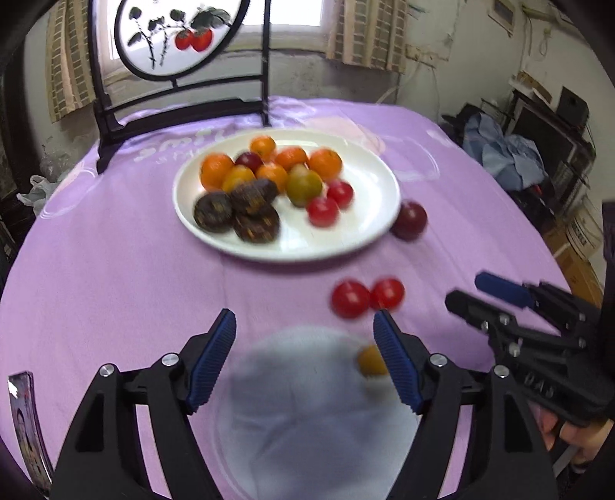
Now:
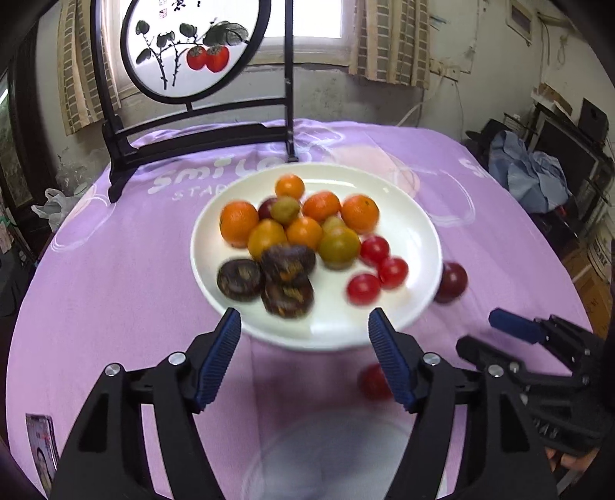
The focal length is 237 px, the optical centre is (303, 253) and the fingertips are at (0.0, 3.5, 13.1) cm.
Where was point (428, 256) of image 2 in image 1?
[387, 196]
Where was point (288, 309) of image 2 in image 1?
[257, 232]
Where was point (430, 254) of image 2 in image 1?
[389, 194]
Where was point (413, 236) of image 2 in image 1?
[374, 182]
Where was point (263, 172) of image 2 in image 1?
[240, 136]
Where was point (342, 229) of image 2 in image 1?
[307, 172]
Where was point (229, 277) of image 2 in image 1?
[204, 211]
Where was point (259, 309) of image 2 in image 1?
[231, 237]
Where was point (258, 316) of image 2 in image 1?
[230, 241]
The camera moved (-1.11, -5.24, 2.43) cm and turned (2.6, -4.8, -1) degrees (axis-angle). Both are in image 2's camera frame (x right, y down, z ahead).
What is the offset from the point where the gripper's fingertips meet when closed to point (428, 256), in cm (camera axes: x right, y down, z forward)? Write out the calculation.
Match in image 1: (387, 196)
Lens distortion: too large to triangulate
Depth ≈ 21.7 cm
Right of the camera ≈ 12.6 cm
Down from the camera ≈ 0.4 cm
Offset = (right, down, depth) − fingertips = (12.6, 0.4, 21.7) − (0.0, 3.5, 13.1) = (12.6, -3.1, 8.6) cm
Between the fingers? no
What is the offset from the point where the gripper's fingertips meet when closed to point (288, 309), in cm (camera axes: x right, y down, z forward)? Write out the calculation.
Match in image 1: (257, 232)
Lens distortion: small
Corrected for the turn = (257, 232) rotated by (-2.6, 4.8, 1) degrees = (278, 242)
Disparity in y = 242 − 309 = -67 px
Pixels from centre = 242 − 253 = -11 px
Depth = (focal length × move down − pixels from centre × move ahead) ÷ disparity = (237 × (-5.24) − (-11) × 2.43) ÷ (-67) = (-1241.88 − (-26.73)) ÷ (-67) = -1215.15 ÷ (-67) = 18.1 cm
Right of the camera = (x − centre x) × depth ÷ focal length = (288 − 303) × 18.1 ÷ 237 = -1.1 cm
Down from the camera = (y − centre y) × depth ÷ focal length = (309 − 253) × 18.1 ÷ 237 = 4.3 cm
Offset = (right, down, depth) − fingertips = (-1.1, 4.3, 18.1) − (0.0, 3.5, 13.1) = (-1.1, 0.8, 5.0) cm
Between the fingers? no
